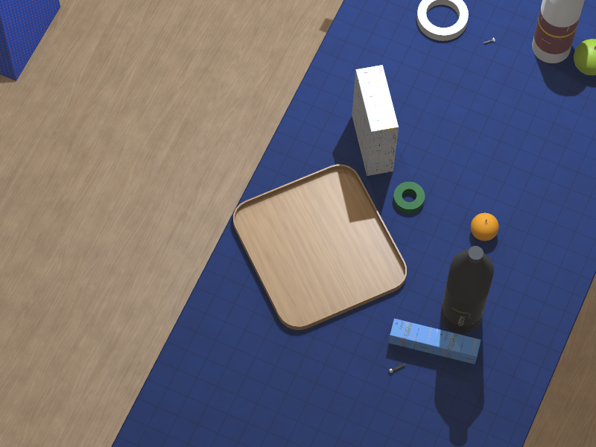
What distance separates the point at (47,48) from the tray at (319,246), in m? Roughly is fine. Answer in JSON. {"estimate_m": 1.4}
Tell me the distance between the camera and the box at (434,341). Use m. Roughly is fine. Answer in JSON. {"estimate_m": 3.9}
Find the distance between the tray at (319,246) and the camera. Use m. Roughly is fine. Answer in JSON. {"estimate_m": 4.0}
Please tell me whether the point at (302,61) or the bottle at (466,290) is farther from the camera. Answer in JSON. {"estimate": "point at (302,61)"}
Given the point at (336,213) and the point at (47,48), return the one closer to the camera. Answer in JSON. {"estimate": "point at (336,213)"}
